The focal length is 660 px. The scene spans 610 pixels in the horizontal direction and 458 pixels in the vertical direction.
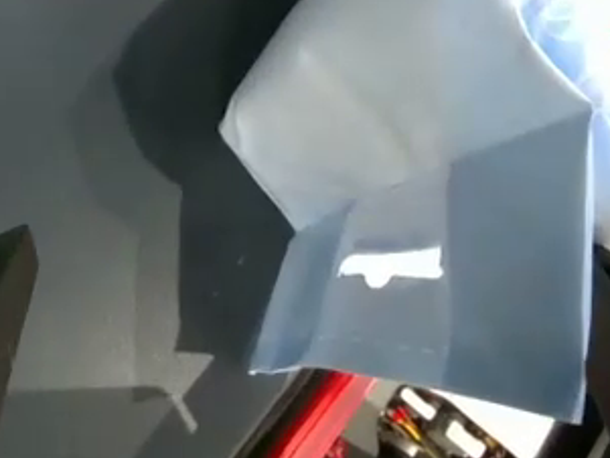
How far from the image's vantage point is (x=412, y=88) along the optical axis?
120 mm

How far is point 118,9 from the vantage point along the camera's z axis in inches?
7.45

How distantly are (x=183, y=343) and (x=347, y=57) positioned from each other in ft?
0.292

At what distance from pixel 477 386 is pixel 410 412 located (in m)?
0.982

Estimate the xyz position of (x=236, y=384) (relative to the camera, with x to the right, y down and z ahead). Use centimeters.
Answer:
(-1.9, 4.2, 17.9)

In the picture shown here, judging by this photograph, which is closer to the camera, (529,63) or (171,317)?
(529,63)

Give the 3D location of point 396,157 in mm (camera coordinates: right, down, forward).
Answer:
(17, -13, 131)

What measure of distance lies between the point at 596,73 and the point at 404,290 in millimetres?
48

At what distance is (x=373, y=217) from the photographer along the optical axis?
0.140 m

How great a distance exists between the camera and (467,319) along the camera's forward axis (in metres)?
0.117

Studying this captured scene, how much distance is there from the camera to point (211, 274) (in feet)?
0.600

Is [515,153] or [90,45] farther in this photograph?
[90,45]

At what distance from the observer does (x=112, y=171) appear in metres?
0.179

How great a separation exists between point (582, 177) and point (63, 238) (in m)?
0.124

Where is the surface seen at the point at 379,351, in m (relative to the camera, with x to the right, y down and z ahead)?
(0.014, 0.023, 0.128)

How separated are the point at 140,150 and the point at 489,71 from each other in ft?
0.343

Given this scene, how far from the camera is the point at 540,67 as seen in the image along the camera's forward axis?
0.340ft

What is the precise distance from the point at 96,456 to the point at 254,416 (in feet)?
0.140

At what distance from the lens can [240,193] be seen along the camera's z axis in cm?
19.1

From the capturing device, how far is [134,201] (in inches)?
7.06
